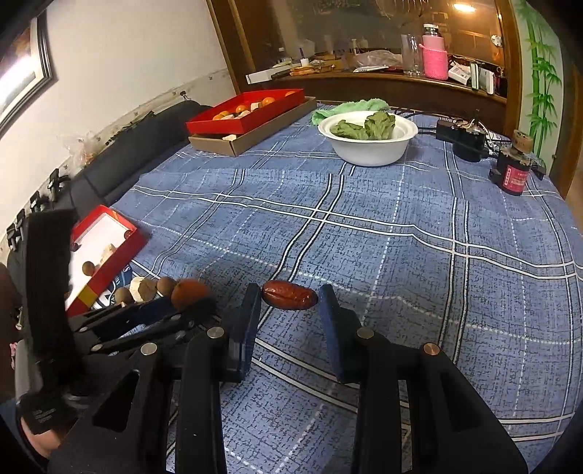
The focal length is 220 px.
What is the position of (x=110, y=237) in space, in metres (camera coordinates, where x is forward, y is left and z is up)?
(0.324, 0.335, 0.001)

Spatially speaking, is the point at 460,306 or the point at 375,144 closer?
the point at 460,306

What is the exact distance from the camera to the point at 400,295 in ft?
0.518

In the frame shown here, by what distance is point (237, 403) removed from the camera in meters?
0.125

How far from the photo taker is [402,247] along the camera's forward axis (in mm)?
190

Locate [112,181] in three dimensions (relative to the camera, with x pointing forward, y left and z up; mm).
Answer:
(949, 996, 320)

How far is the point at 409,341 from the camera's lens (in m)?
0.131

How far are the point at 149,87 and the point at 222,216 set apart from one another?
4.836ft

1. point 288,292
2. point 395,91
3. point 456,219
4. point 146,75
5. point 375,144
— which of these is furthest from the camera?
point 146,75

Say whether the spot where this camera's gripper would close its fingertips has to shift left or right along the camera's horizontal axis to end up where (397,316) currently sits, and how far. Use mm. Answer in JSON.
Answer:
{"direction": "right", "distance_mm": 81}

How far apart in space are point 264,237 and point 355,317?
0.527 ft

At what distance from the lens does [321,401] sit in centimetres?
11.8

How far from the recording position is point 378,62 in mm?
645

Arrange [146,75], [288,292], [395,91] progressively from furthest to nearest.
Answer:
1. [146,75]
2. [395,91]
3. [288,292]

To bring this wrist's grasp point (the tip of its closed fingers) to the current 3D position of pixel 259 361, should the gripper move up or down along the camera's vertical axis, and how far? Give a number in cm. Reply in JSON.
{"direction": "down", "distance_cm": 5.5}

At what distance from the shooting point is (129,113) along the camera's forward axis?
1.017 m

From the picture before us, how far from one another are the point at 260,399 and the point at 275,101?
21.05 inches

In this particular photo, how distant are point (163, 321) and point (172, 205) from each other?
0.272 metres

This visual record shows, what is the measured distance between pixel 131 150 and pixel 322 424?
1.430m

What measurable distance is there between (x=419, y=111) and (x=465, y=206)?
522 mm

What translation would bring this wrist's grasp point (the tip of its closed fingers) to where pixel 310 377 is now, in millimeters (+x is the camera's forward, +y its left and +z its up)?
(3, -14, -59)

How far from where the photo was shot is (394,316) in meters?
0.148

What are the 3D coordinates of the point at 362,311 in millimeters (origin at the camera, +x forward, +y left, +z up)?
(160, -57, -57)

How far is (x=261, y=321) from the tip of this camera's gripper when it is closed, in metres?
0.057

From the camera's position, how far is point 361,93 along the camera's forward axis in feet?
2.057

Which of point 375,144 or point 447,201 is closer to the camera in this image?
point 447,201

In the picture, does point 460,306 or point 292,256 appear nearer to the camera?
point 460,306
